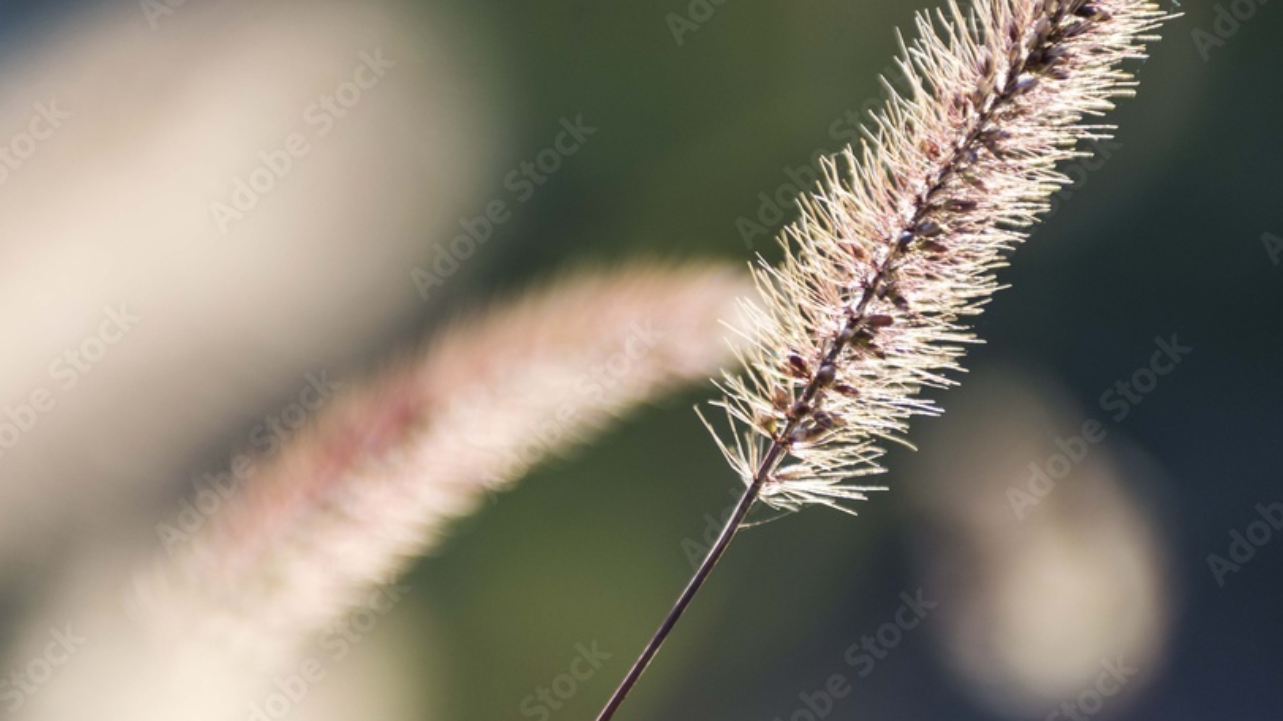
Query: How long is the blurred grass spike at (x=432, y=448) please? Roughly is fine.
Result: about 3 inches
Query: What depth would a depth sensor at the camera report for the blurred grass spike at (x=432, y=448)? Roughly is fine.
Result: about 5 inches
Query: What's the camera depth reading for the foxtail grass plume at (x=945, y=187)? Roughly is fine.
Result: about 4 inches
